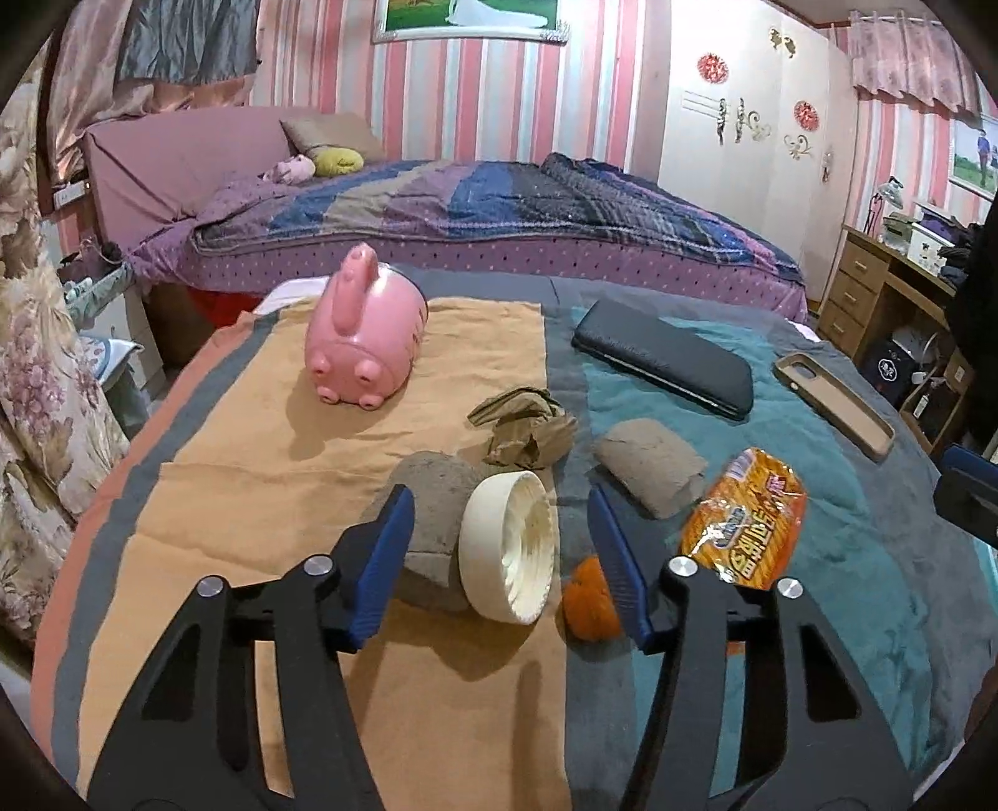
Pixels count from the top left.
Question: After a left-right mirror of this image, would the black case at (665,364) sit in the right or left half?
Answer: left

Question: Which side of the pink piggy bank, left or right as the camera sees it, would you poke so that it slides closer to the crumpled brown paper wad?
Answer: left

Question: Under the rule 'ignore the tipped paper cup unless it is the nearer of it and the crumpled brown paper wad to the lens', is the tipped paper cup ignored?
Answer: no

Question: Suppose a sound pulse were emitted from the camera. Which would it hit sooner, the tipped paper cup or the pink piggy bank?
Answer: the tipped paper cup

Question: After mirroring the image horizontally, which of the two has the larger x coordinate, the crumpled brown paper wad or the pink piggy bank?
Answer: the pink piggy bank

